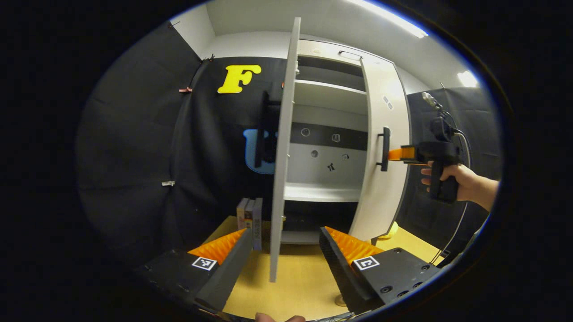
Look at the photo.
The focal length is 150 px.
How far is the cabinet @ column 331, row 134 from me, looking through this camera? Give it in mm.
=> 717
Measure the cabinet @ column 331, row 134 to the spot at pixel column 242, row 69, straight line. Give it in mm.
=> 835
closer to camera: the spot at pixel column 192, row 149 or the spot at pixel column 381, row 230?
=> spot at pixel column 381, row 230
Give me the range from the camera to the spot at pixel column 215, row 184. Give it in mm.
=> 831
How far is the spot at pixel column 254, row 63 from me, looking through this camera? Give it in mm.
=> 815
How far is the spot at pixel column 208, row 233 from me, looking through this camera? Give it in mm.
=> 820
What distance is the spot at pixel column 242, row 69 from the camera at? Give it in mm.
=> 806
